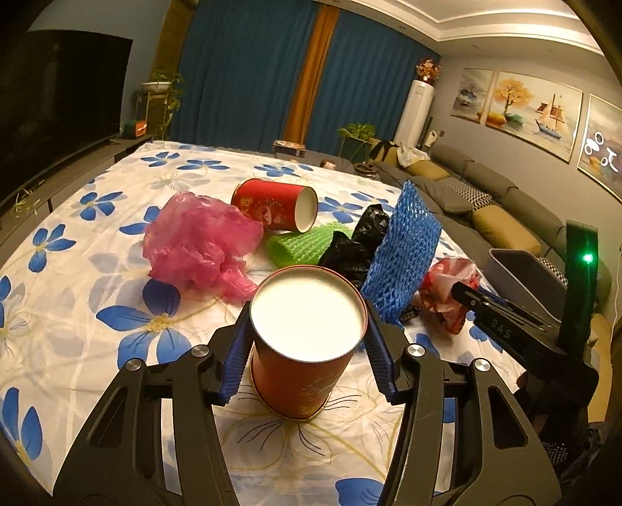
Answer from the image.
How far does the camera sit from the spot at (446, 269)?
1. 447 millimeters
2. 234 millimeters
Answer: 2
Need depth of the spot at (173, 306) from the camera.
1. 104 millimeters
2. 62 millimeters
3. 175 millimeters
4. 293 millimeters
Answer: 3
Let me check the distance from the spot at (206, 358) to the spot at (261, 86).
1. 6379 millimeters
2. 3397 millimeters
3. 1810 millimeters
Answer: 2
Is the spot at (261, 86) nearer the camera than the spot at (169, 171), or is it the reverse?
1. the spot at (169, 171)
2. the spot at (261, 86)
Answer: 1
Check: the spot at (383, 69) nearer than 2000 millimeters to camera?
1. No
2. Yes
Answer: 1
